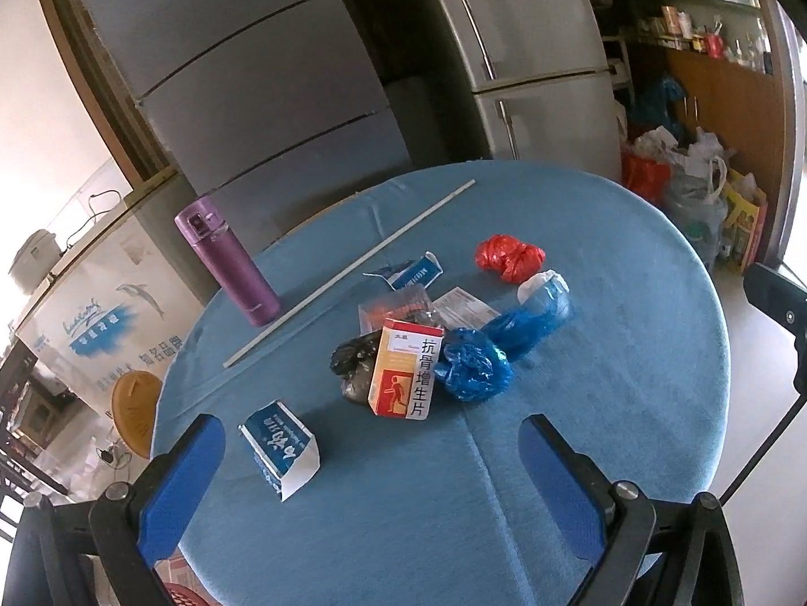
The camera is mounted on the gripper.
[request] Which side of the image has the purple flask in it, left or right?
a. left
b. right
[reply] a
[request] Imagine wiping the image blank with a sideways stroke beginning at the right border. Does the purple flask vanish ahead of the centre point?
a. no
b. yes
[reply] a
